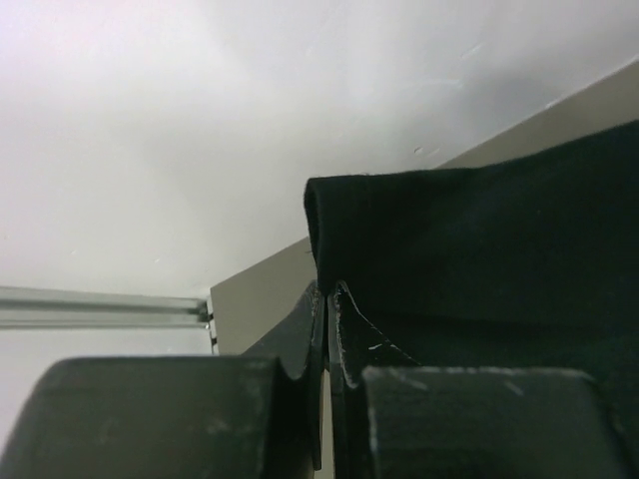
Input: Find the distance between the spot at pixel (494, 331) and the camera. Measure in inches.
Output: 7.9 inches from the camera.
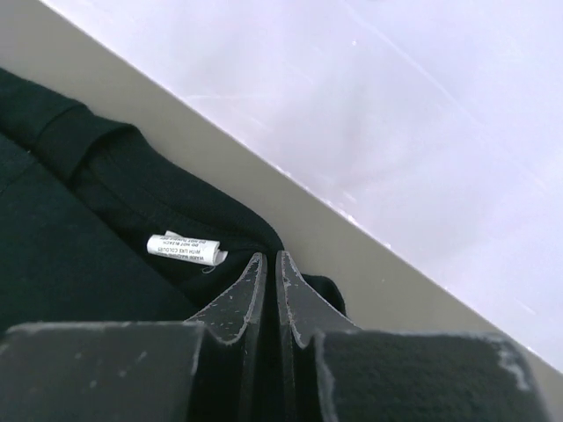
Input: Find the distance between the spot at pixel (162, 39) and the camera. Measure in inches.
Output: 6.9 inches from the camera.
